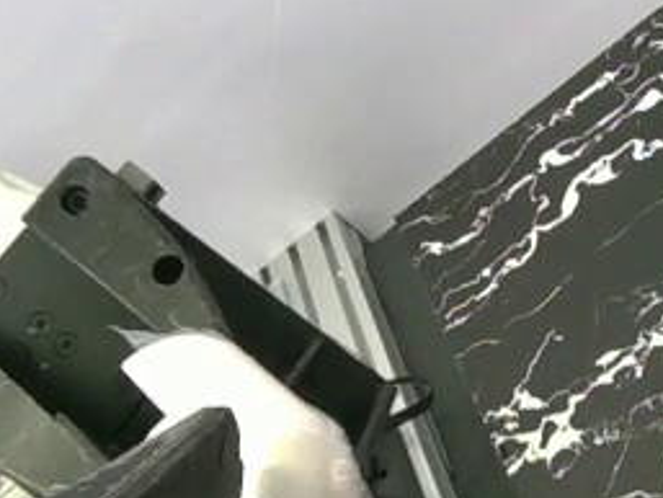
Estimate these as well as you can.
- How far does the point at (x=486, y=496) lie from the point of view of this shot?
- 56.3 centimeters
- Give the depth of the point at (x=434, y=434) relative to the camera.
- 61.7 centimeters
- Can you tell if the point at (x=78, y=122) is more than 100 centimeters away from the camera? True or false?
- false
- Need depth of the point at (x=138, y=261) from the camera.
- 24.9 centimeters
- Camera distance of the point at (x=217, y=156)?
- 76.0 centimeters
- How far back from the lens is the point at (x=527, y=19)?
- 73.0 centimeters
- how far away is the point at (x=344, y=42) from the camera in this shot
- 72.1 centimeters
